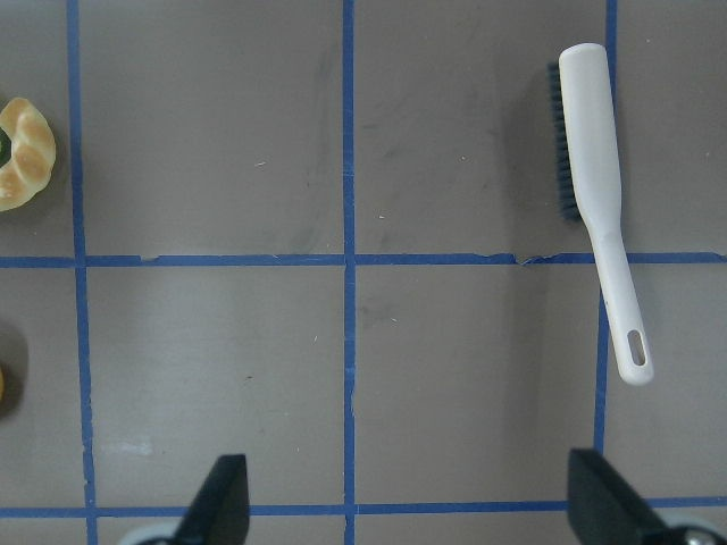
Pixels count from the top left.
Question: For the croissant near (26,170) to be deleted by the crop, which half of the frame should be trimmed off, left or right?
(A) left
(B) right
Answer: A

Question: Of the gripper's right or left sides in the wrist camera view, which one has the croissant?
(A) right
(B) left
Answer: B

